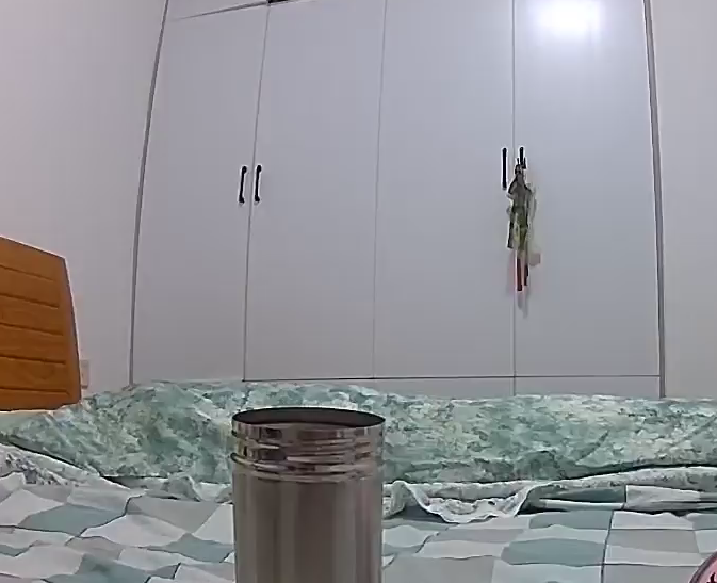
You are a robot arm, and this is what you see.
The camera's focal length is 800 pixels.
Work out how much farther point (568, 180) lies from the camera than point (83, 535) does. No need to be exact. Approx. 1.5 m.
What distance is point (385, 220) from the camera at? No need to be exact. Approx. 2.4 m.
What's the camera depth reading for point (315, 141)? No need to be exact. Approx. 2.6 m.
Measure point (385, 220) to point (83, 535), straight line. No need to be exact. Approx. 1.7 m.
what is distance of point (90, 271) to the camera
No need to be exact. Approx. 2.4 m.
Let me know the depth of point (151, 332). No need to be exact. Approx. 2.6 m.
